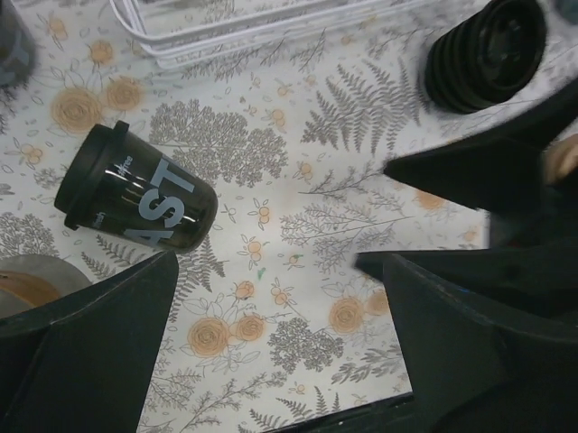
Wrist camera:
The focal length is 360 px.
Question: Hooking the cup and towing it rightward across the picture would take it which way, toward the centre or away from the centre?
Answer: Toward the centre.

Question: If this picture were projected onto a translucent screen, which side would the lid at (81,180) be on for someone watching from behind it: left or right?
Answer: Right.

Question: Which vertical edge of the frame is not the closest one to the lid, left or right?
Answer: Right.

